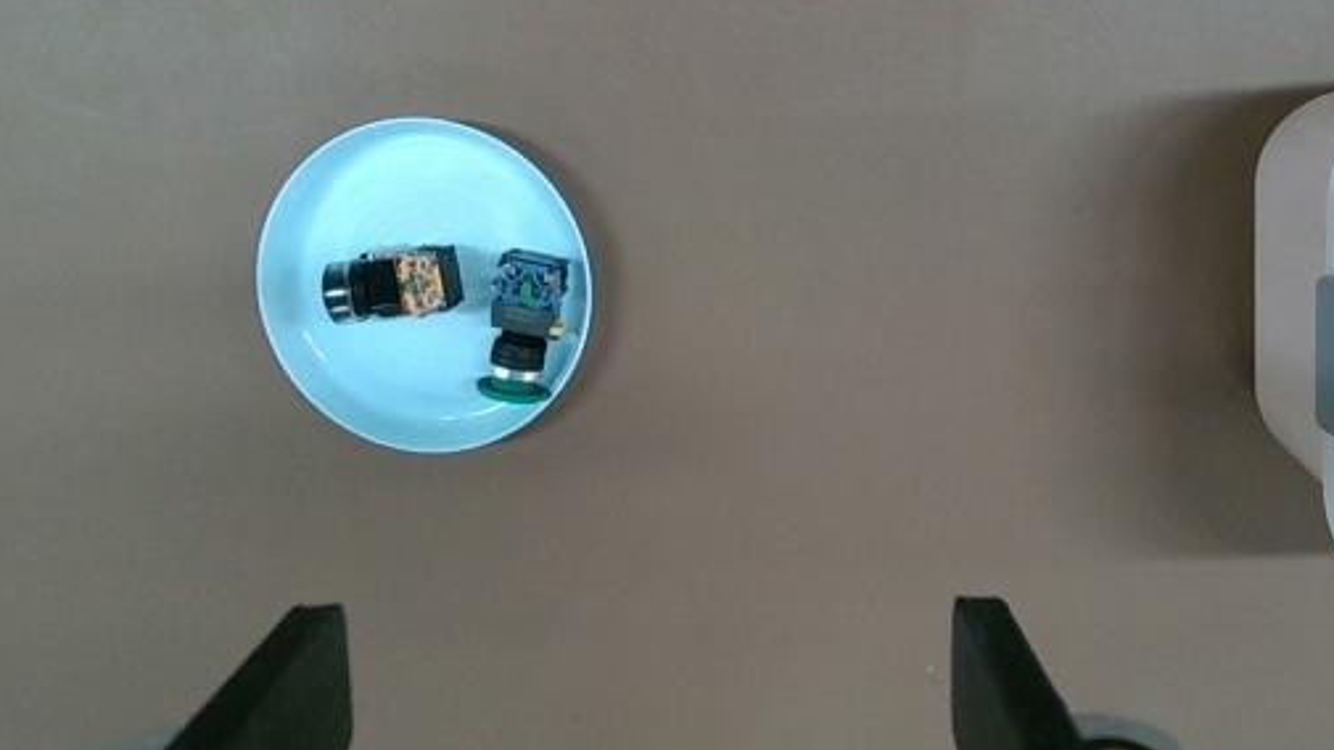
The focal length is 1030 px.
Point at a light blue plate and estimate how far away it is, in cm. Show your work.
Position in the image: (400, 180)
Opposite edges: (257, 285), (590, 285)
Apparent size = 590 - 257 = 333 px
Actual size ≈ 18.4 cm
Distance = focal length * actual size / apparent size = 1030 * 18.4 / 333 = 56.9 cm
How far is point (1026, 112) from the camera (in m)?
0.537
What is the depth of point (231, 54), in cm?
56.0
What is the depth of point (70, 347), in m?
0.591
